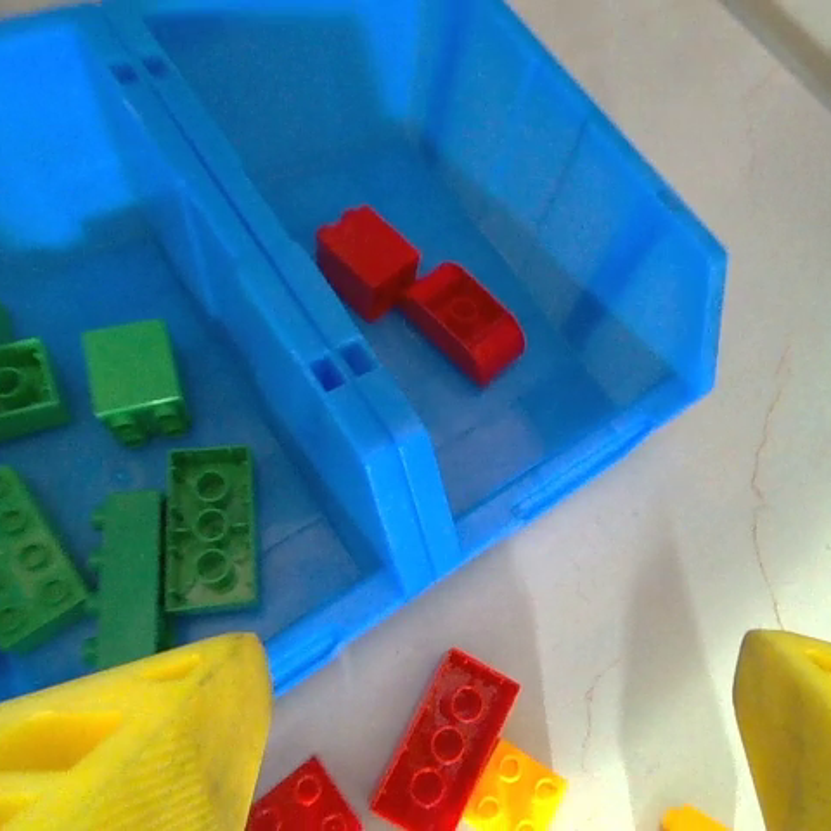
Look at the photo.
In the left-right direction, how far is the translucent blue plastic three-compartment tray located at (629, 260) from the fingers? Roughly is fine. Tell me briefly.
Roughly 6 cm to the right.
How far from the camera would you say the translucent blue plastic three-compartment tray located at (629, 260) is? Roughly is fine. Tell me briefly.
Close to 30 cm.
